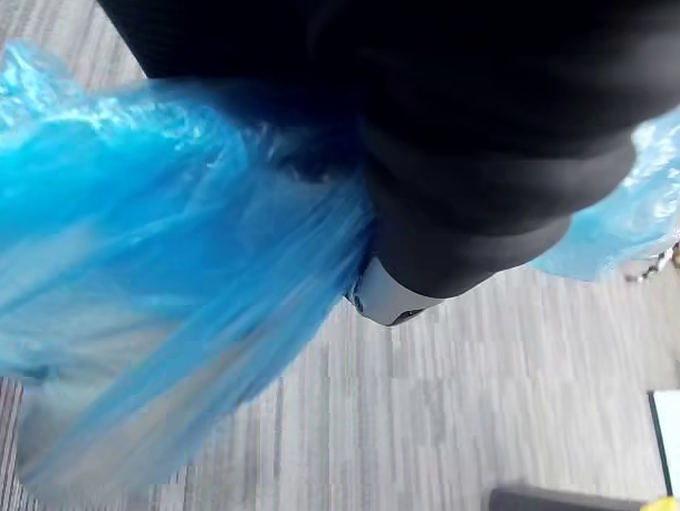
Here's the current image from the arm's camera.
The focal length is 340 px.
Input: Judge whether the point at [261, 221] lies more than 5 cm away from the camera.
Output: Yes
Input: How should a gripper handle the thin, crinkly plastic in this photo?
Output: Pinch a gathered fold of it firmly and move slowly so it doesn't slip, tear or snag.
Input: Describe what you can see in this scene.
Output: Translucent blue plastic spreads across the left side and also shows at the right, partly hidden by a dark, ridged shape in the upper middle. A small silvery-white part pokes out below the dark shape. Behind it all is a grey streaked surface, with bits of other items at the right and bottom edges.
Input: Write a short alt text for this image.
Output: Close view of shiny blue plastic beside a dark ridged object, above a grey streaked surface.
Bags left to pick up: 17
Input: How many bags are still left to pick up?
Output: There are 17 bags left to pick up.
